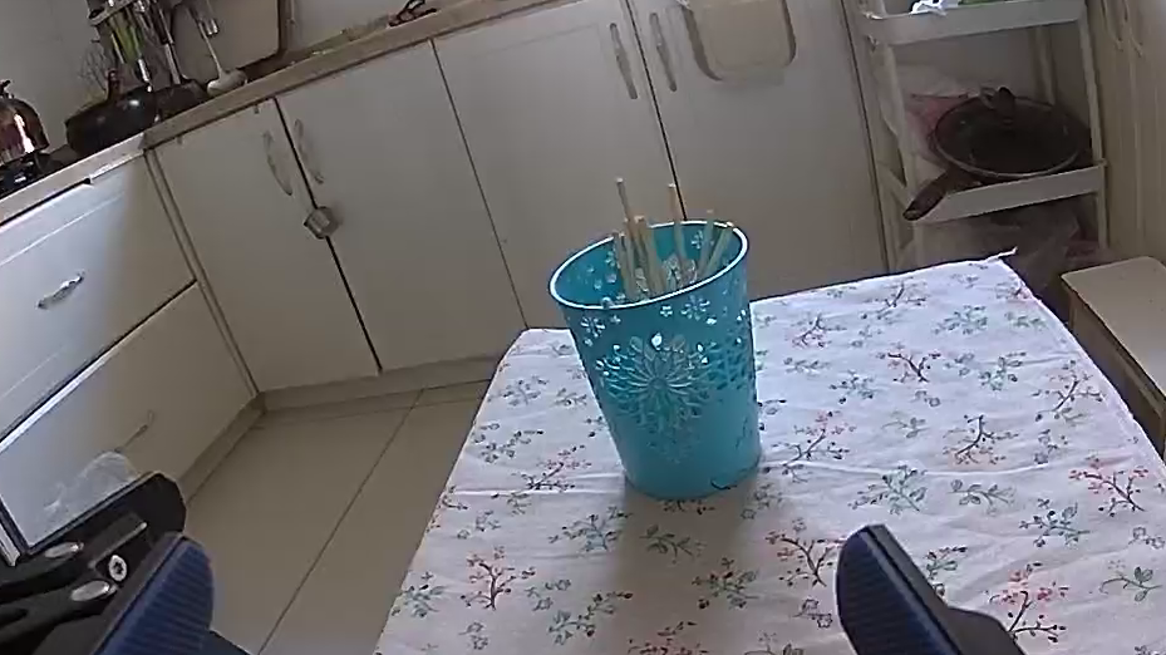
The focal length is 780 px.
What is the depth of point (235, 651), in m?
1.104
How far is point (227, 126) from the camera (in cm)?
154.0
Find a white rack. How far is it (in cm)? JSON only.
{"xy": [905, 167], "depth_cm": 117.5}
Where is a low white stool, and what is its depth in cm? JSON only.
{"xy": [1164, 349], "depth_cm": 66.8}
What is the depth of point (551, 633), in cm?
43.5
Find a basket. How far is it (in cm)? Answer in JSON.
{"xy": [668, 365], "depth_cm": 46.2}
